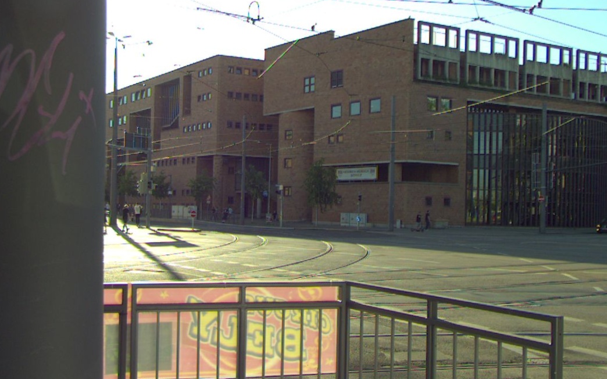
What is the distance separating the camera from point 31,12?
1.58 meters

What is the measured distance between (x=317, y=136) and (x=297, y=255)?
49989mm

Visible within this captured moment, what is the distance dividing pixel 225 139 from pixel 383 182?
2469 cm

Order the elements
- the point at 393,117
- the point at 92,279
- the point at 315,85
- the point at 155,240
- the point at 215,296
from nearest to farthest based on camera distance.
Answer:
the point at 215,296 → the point at 92,279 → the point at 155,240 → the point at 393,117 → the point at 315,85

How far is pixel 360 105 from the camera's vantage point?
2489 inches

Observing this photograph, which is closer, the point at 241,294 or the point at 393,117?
the point at 241,294

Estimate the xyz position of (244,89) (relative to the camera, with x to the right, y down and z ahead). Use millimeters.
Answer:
(-8216, -13033, 78002)

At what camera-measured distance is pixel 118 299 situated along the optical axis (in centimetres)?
866

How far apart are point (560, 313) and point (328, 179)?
4971 centimetres

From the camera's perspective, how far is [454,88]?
208 ft

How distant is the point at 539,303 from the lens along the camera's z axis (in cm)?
1038

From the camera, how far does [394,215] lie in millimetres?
59675

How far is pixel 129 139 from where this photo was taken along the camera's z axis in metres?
39.0

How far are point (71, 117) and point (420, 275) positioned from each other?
12.3 metres

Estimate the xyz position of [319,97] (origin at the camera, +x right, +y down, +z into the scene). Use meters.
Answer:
(1.60, -10.05, 66.97)

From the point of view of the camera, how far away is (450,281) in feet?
41.7

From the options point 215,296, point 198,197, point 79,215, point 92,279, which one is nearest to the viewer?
point 79,215

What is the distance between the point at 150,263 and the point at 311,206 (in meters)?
53.5

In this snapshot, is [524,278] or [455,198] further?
[455,198]

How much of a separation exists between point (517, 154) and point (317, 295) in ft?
195

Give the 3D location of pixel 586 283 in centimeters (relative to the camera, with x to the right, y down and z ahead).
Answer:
(590, 194, 1327)

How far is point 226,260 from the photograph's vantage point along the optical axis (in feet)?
49.6

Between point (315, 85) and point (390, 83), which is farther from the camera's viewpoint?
point (315, 85)
